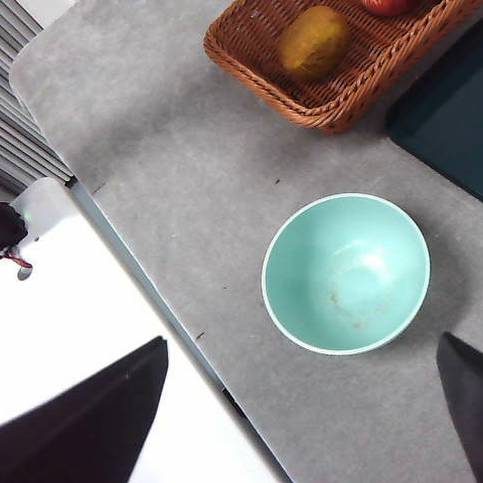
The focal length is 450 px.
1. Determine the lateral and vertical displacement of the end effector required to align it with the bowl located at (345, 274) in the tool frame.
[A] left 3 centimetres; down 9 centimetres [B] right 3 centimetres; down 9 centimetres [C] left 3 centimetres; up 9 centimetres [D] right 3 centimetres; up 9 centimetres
[B] right 3 centimetres; down 9 centimetres
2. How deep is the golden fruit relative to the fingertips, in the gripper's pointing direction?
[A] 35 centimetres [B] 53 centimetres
[A] 35 centimetres
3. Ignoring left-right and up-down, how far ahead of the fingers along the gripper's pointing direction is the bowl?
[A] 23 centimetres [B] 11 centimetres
[A] 23 centimetres
